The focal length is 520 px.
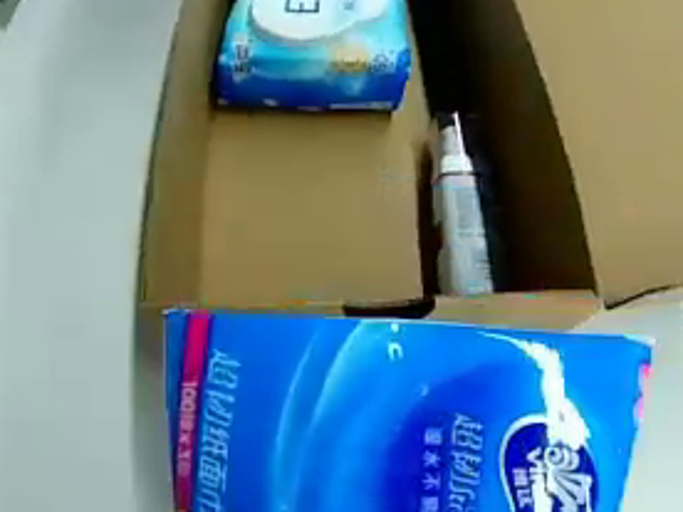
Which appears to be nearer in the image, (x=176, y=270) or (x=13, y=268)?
(x=176, y=270)

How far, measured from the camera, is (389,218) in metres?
0.271

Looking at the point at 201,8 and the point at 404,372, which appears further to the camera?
the point at 201,8

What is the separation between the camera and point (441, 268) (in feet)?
0.807

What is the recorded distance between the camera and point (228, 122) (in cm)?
28.6

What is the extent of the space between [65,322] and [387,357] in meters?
0.217

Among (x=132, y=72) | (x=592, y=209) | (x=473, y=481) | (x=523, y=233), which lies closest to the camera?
(x=473, y=481)

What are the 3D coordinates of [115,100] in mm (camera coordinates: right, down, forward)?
(-141, -100, 294)

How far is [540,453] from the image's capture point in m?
0.073

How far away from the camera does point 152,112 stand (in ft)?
0.957

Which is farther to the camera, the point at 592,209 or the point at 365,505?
the point at 592,209

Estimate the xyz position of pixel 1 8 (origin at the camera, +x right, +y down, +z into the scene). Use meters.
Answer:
(-0.380, -0.286, 0.442)

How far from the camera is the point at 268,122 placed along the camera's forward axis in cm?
28.8

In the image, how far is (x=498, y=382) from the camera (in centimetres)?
7.6

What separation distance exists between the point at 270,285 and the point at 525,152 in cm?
13.5

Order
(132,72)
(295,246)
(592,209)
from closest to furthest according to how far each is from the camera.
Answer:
(592,209), (295,246), (132,72)

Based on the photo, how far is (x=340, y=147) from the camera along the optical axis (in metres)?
0.285

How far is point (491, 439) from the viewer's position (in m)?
0.074

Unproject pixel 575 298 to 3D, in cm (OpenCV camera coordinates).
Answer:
(7.9, 1.3, 16.5)

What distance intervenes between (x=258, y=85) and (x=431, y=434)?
0.230 meters

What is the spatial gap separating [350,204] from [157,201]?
12.1 cm
